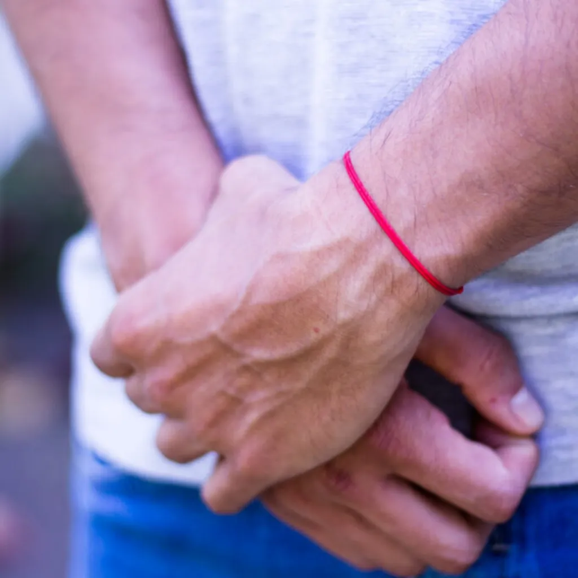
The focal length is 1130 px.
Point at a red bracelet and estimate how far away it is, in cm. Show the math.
Pixel: (393, 233)
Endpoints: (343, 155), (447, 295)
Apparent size = √((447 − 343)² + (295 − 155)²) = 174 px
Actual size ≈ 6.0 cm
Distance = focal length × actual size ÷ apparent size = 1130 × 6.0 ÷ 174 = 39.0 cm
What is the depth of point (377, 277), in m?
0.39
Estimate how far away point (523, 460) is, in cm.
43.5
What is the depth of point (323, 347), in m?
0.41
